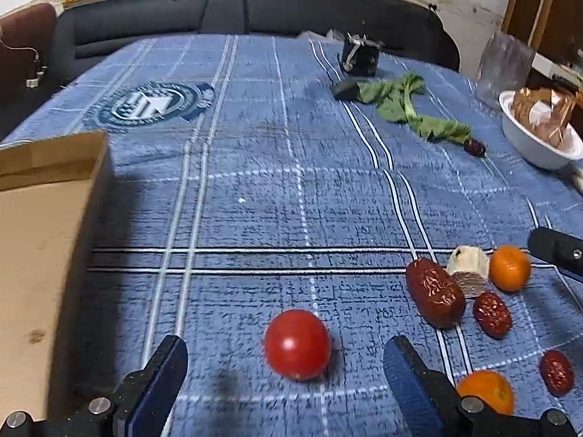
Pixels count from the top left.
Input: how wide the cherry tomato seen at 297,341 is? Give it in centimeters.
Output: about 2.8cm
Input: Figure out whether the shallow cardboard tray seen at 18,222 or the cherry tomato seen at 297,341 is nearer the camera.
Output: the cherry tomato
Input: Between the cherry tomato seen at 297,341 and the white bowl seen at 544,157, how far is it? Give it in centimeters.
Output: about 40.0cm
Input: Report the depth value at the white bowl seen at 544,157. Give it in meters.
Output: about 0.293m
